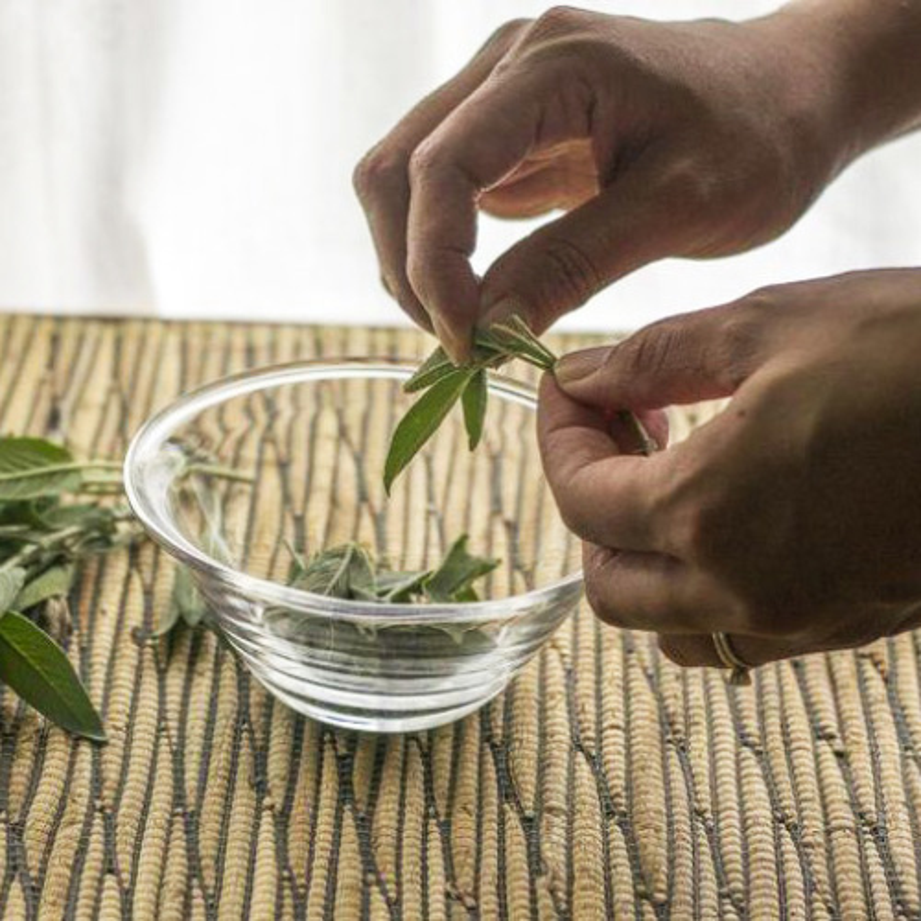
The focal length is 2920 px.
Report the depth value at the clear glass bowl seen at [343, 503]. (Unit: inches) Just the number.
34.7
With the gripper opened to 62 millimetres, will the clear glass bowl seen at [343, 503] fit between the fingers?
nope
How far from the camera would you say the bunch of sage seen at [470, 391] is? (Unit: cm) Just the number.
77.0
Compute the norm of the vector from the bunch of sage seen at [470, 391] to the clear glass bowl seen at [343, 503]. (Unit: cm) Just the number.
12.2
